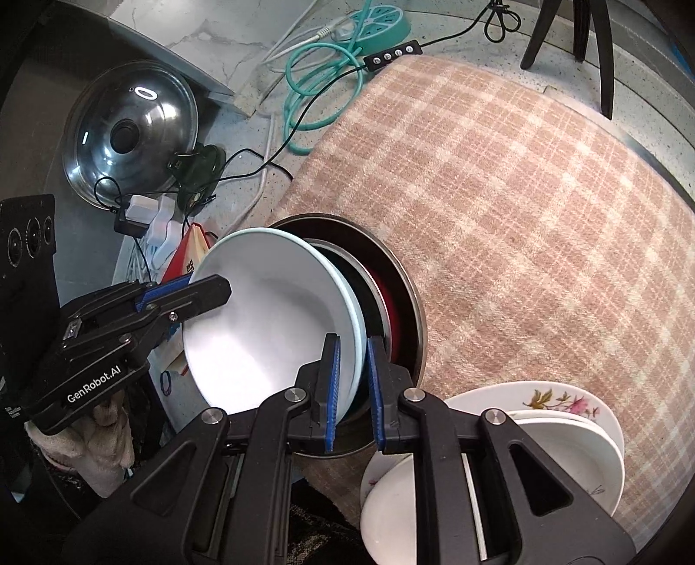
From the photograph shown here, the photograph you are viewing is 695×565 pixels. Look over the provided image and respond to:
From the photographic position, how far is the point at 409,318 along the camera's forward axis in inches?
4.65

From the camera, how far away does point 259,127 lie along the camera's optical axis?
0.349 meters

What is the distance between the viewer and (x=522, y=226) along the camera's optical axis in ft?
0.504

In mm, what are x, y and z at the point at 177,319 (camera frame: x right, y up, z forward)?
(-91, -23, 120)

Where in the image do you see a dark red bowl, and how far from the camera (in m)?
(391,313), 0.122 m

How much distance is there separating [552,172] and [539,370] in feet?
0.464

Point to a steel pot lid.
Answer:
[130,131]

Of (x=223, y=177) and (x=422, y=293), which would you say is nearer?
(x=422, y=293)

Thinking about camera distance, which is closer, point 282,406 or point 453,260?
point 282,406

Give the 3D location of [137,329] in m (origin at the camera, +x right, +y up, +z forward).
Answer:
(-0.101, -0.026, 0.097)

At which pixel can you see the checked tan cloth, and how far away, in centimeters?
(521, 196), 15.6 centimeters

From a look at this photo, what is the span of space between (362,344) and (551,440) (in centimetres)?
14.4

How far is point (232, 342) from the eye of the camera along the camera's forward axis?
154 mm

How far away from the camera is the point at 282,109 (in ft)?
1.092

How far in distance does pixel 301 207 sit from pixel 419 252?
121 mm

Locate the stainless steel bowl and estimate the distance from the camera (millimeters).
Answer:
[413,304], 118 millimeters

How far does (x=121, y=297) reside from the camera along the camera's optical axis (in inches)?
4.85

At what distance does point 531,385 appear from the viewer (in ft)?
0.386

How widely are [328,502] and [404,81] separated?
42.7cm

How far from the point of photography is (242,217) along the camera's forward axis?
0.323 m

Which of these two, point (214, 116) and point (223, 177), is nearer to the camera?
point (223, 177)
